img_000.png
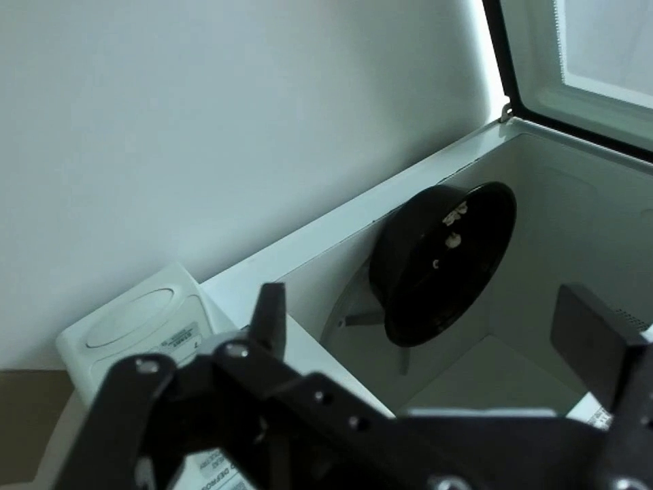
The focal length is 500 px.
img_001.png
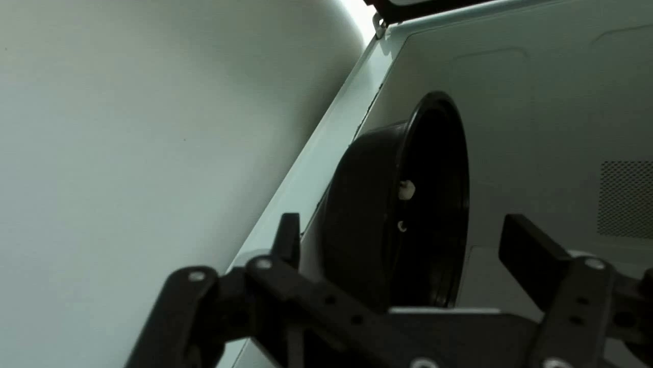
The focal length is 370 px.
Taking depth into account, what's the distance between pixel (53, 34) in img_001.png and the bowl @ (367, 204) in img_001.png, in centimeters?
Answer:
approx. 16.5 cm
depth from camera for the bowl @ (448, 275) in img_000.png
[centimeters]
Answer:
approx. 54.7 cm
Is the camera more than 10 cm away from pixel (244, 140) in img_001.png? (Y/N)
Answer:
Y
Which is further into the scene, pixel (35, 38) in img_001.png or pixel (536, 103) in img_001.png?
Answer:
pixel (536, 103) in img_001.png
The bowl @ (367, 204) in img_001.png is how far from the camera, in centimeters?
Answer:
approx. 20.8 cm
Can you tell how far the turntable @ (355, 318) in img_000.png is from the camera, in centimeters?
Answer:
approx. 52.1 cm
